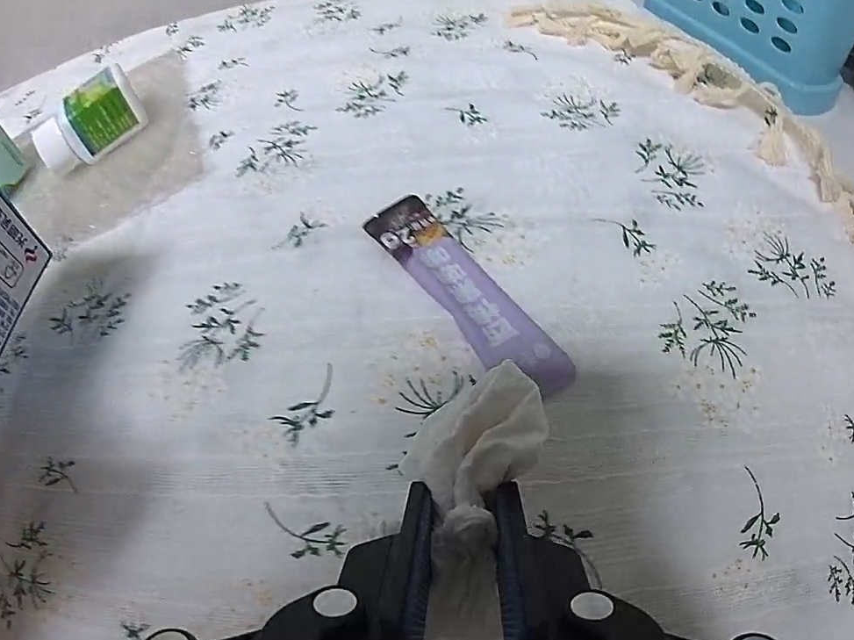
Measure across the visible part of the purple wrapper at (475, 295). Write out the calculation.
Physical size ≈ 2.0 cm
Edges: (453, 317), (492, 280)
Size in the image = √((492 - 453)² + (317 - 280)²) = 54 px
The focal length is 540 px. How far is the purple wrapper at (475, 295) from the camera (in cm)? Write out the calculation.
Depth = focal length × physical size / size in the image = 540 × 2.0 / 54 = 20.0 cm
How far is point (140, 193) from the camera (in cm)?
23.8
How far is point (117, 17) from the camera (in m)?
0.333
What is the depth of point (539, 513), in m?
0.160
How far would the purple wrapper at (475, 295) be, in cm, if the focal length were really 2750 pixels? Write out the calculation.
Depth = focal length × physical size / size in the image = 2750 × 2.0 / 54 = 101.9 cm
